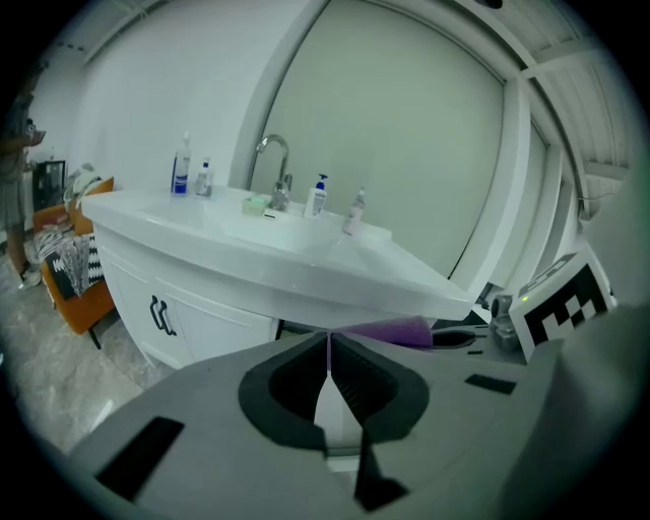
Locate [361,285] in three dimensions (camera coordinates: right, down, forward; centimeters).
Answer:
(4.5, 3.6, 19.5)

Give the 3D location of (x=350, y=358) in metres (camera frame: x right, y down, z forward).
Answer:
(0.014, 0.057, 0.078)

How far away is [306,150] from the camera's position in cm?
69.0

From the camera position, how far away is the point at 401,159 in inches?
28.20

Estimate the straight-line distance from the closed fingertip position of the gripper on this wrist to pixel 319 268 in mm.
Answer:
87

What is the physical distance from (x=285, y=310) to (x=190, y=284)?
19.1 centimetres

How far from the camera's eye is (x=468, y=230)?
34.97 inches

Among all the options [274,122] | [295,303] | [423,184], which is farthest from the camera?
[423,184]

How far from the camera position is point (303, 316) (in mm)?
260

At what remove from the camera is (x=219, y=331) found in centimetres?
27.7

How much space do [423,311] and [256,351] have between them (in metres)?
0.247

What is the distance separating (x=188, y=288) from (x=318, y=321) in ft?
0.850

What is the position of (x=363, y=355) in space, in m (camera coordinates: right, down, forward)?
(0.018, 0.049, 0.069)

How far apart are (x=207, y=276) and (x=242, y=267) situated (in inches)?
4.26

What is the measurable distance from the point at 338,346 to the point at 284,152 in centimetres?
59.0

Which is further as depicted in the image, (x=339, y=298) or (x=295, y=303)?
(x=295, y=303)

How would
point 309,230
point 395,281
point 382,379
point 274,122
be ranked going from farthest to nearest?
point 274,122
point 309,230
point 395,281
point 382,379

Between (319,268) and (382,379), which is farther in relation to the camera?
(319,268)

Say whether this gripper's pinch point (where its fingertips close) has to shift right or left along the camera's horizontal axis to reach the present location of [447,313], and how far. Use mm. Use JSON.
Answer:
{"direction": "right", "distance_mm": 209}

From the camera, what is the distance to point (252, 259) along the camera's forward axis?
0.579ft

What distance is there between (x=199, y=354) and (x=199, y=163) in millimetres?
689

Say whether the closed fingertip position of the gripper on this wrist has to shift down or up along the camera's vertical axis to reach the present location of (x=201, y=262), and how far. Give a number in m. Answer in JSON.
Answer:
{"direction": "up", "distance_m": 0.047}

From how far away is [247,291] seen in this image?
0.776ft

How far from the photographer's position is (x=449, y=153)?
2.255ft

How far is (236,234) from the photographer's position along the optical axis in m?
0.508

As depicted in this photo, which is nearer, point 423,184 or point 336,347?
point 336,347

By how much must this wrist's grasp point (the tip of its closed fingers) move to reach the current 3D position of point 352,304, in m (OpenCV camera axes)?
(0.028, 0.010, 0.096)
